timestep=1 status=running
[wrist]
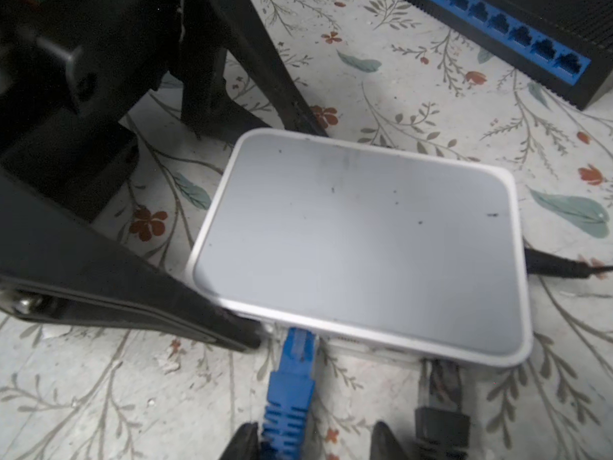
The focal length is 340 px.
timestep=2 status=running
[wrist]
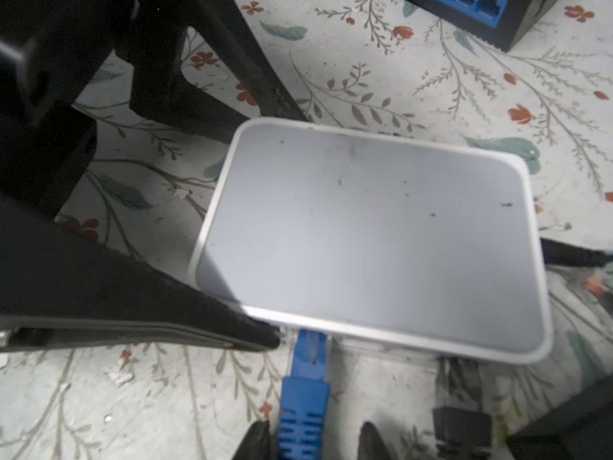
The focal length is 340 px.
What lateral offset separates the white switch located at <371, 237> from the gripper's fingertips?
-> 1.8 centimetres to the right
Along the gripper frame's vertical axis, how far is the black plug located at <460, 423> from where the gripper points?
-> 0.9 centimetres up
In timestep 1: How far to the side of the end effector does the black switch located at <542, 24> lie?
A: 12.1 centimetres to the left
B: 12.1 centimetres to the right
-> B
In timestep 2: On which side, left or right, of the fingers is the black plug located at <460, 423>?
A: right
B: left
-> A
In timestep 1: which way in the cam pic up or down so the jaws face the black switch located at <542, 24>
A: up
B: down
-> A
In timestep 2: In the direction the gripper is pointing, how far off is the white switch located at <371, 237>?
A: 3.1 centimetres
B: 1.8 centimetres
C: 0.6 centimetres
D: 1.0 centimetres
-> A
